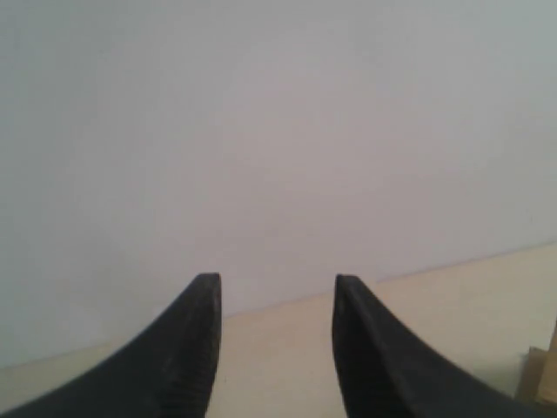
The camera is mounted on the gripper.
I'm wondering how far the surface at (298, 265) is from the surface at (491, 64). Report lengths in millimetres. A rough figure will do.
401 mm

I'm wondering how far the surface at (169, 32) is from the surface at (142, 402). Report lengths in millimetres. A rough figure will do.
591 mm

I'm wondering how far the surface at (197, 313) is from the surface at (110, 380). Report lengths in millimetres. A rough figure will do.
26 mm

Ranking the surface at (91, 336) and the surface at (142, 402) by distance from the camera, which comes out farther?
the surface at (91, 336)

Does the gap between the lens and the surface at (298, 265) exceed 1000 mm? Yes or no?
no

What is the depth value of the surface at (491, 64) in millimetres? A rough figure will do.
582 mm

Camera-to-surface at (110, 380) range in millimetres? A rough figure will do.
67 mm

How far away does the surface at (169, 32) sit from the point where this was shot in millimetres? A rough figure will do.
584 mm

